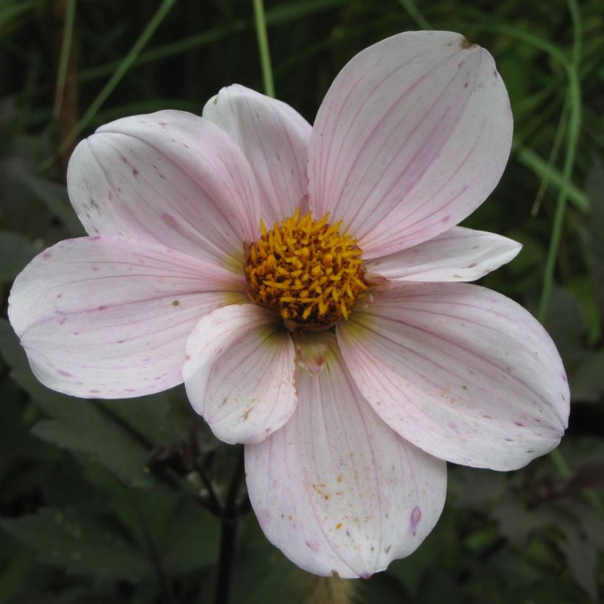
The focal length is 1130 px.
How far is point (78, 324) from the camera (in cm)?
17.7
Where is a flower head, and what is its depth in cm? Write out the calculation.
Position in the image: (310, 292)
Edge pixels: (76, 151), (557, 438)
Apparent size = √((557 − 76)² + (438 − 151)²) = 560 px
Physical size ≈ 9.3 cm
Distance from the camera = focal length × physical size / apparent size = 1130 × 9.3 / 560 = 18.8 cm
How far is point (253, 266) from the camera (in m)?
0.193
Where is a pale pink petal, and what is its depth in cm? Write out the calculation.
Position in the image: (342, 481)
Edge pixels: (298, 368), (391, 560)
Apparent size = √((391 − 298)² + (560 − 368)²) = 213 px
Physical size ≈ 3.3 cm
Distance from the camera = focal length × physical size / apparent size = 1130 × 3.3 / 213 = 17.5 cm
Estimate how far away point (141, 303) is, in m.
0.182
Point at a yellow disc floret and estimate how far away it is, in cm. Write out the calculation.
Position in the image: (305, 272)
Edge pixels: (249, 245), (356, 295)
Apparent size = √((356 − 249)² + (295 − 245)²) = 118 px
Physical size ≈ 2.0 cm
Distance from the camera = focal length × physical size / apparent size = 1130 × 2.0 / 118 = 19.2 cm
